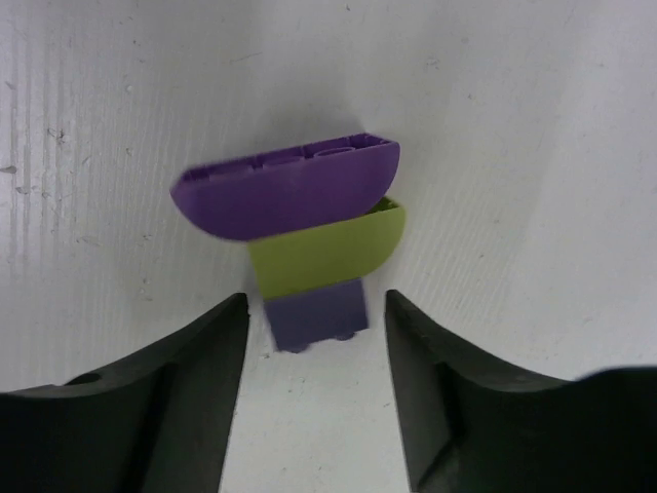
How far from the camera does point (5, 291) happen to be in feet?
0.444

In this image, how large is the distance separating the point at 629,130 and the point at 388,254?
123mm

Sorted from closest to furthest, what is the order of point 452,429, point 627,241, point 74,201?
point 452,429 → point 74,201 → point 627,241

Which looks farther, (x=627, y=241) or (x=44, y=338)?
(x=627, y=241)

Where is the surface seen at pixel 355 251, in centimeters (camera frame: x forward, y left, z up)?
(12.3, -0.8, -0.1)

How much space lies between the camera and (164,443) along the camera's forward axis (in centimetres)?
7.5

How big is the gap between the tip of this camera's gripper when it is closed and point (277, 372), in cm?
4.2

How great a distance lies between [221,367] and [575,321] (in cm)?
17.2

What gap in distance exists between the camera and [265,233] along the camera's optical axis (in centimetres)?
11.4

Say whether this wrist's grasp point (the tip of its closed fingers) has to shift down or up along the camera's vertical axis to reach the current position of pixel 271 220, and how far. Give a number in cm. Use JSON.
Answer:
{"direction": "up", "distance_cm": 2.7}

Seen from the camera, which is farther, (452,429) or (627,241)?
(627,241)

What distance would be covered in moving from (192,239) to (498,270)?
0.126 metres

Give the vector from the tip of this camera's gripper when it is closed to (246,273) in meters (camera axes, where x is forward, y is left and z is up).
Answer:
(0.002, 0.026, 0.010)

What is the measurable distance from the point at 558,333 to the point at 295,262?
0.489ft

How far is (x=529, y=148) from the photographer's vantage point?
158 millimetres

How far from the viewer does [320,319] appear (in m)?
0.130

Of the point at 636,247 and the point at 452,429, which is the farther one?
the point at 636,247

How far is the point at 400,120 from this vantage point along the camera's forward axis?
143 mm

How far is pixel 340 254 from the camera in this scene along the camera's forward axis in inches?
4.81

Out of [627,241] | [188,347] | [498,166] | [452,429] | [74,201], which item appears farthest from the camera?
[627,241]

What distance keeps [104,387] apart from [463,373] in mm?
62

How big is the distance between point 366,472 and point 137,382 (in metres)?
0.167

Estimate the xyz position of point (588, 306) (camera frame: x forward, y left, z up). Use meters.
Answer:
(0.195, -0.125, -0.028)

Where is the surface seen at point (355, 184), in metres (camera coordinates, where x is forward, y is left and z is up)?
(0.114, -0.007, 0.018)

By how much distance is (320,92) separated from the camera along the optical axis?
0.441 feet

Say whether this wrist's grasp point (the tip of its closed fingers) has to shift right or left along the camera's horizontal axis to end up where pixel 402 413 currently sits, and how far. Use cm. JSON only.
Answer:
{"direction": "right", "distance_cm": 2.6}

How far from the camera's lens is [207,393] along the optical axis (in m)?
0.100
